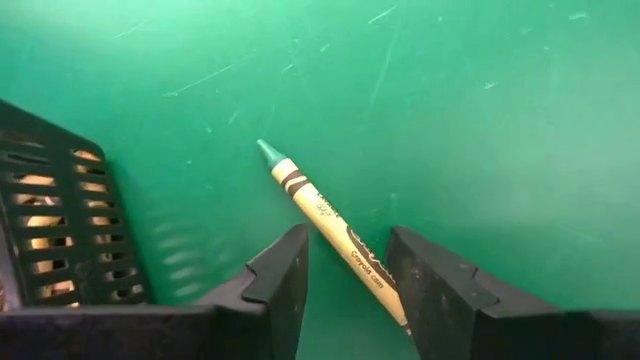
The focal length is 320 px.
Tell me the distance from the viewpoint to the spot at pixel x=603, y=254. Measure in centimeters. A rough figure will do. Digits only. 9
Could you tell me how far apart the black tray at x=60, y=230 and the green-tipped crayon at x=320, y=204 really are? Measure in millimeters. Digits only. 82
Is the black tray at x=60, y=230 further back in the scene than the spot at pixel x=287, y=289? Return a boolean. true
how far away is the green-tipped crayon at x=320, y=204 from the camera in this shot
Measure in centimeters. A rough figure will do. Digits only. 11
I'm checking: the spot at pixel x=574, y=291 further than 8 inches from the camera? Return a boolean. false
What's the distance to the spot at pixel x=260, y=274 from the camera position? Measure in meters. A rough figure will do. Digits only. 0.07
